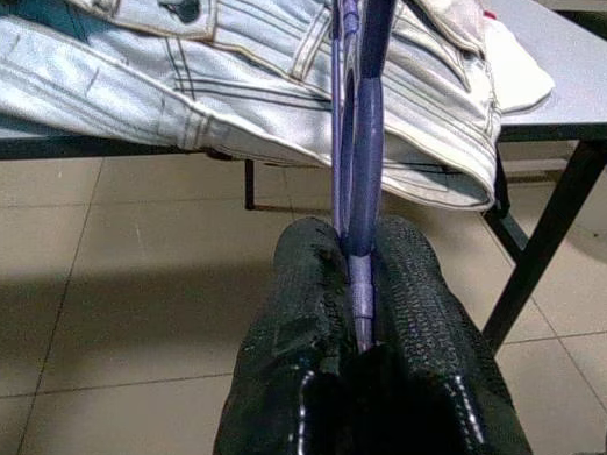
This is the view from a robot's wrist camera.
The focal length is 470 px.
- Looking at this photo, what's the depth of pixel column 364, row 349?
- 72 mm
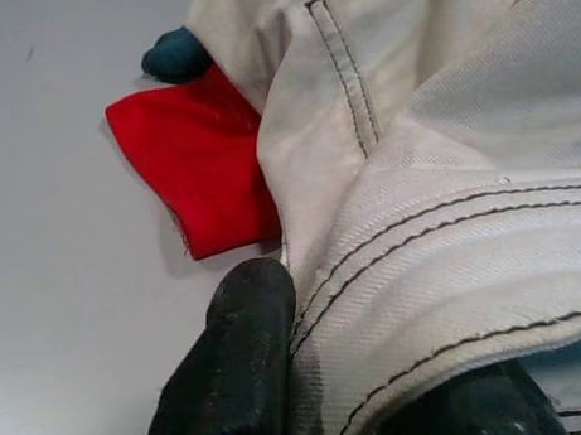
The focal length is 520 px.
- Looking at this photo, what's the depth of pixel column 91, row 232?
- 239 mm
